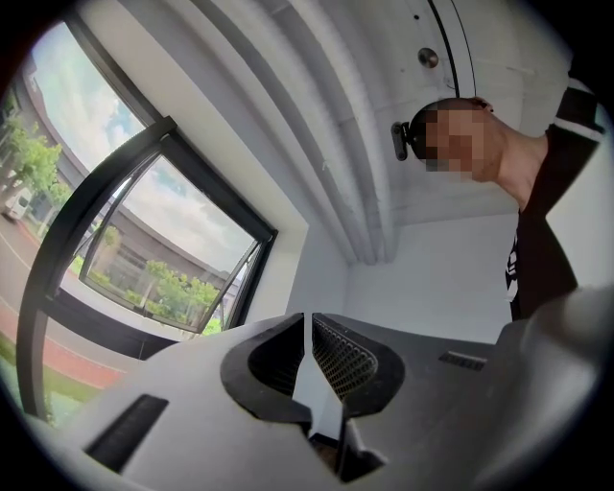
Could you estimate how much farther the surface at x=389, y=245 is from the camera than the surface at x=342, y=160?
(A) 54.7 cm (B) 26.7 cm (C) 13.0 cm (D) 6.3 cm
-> A
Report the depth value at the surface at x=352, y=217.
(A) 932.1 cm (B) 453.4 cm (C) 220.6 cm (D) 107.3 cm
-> D
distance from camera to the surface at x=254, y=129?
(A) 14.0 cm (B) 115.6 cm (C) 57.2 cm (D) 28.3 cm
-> C
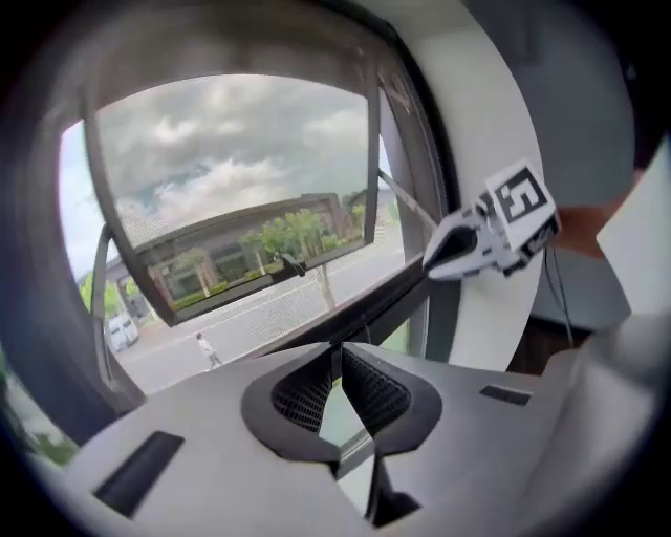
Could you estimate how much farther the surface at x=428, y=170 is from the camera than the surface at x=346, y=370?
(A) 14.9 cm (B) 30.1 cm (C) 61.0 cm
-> B
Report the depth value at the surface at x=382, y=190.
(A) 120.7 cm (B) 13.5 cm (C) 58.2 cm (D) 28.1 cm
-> C
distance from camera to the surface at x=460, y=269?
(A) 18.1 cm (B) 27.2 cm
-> A
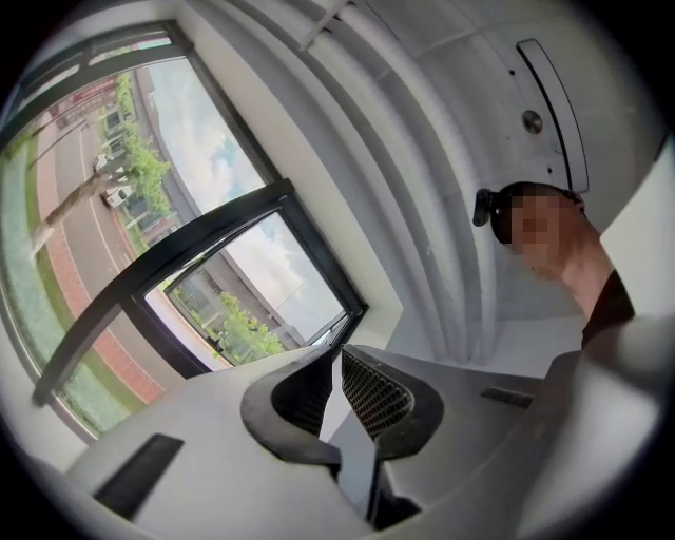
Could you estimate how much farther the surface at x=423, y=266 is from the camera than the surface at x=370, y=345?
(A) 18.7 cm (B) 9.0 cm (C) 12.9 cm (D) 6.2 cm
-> C
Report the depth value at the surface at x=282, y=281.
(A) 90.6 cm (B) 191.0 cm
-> A
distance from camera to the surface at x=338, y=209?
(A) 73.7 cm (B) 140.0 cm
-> A
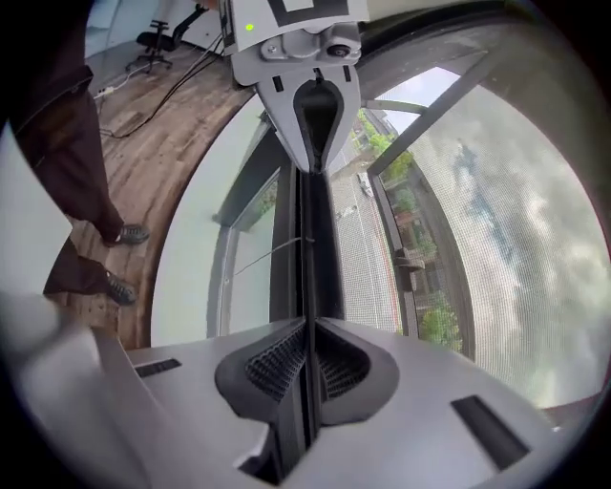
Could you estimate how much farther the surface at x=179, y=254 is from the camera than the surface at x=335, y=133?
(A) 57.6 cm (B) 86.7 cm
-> A
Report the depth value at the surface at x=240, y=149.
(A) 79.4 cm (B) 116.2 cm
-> B
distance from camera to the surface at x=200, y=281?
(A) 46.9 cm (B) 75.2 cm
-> B
